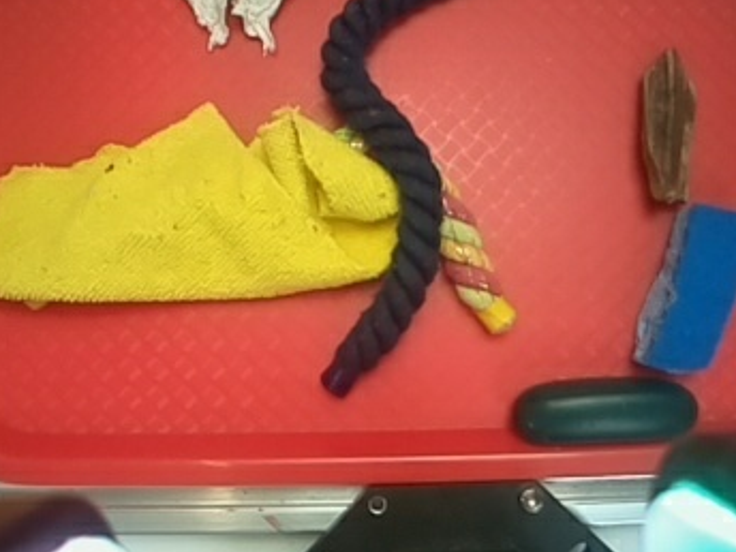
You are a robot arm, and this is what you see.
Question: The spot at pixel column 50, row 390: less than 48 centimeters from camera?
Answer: yes

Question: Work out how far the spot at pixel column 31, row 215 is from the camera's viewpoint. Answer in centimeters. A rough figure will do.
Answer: approximately 29 centimeters

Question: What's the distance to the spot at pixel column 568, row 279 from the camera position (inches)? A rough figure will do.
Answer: approximately 11 inches

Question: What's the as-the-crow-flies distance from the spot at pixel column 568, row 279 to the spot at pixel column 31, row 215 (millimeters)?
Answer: approximately 223 millimeters

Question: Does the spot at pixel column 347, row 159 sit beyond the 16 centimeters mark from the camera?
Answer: yes

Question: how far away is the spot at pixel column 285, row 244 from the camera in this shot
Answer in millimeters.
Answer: approximately 280 millimeters

